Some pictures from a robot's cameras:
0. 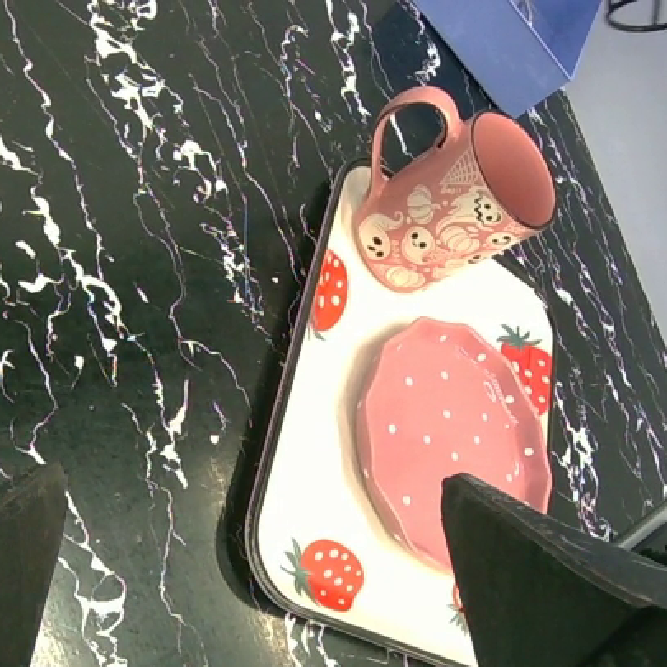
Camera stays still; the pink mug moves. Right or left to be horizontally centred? Left.
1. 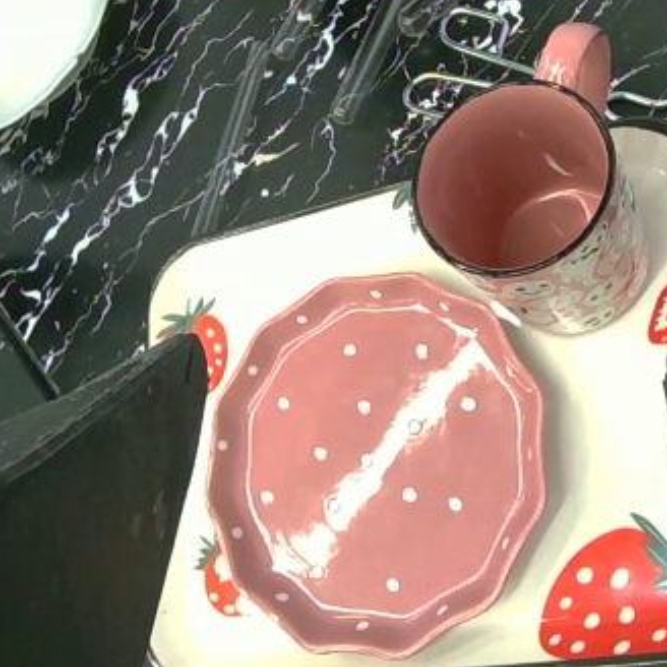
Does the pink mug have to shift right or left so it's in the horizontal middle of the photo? Left.
